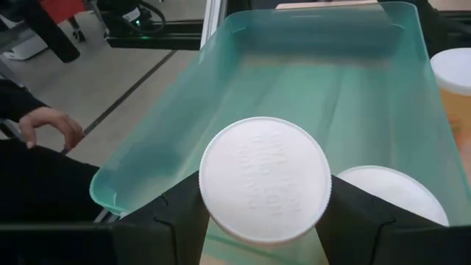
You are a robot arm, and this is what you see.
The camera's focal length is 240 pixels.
Q: lateral delta fingertips to the round white cap located at 386,183
A) right by 0.054 metres
B) left by 0.054 metres
A: A
